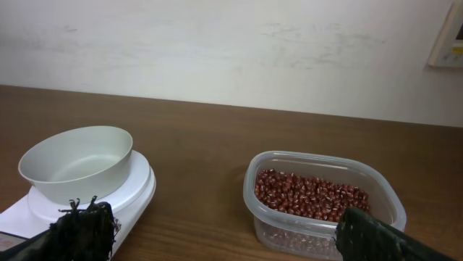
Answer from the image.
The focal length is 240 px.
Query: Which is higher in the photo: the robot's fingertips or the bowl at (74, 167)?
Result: In the photo, the bowl at (74, 167) appears higher than the robot's fingertips.
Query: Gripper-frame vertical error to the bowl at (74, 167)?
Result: Shift 109 millimetres down.
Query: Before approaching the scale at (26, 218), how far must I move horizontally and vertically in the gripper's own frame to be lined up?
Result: Shift 235 millimetres left and 133 millimetres down.
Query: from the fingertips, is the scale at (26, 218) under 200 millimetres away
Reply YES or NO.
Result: NO
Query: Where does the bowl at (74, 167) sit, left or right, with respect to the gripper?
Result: Left, that's it.
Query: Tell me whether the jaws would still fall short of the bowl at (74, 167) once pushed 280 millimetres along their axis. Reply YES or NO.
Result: NO
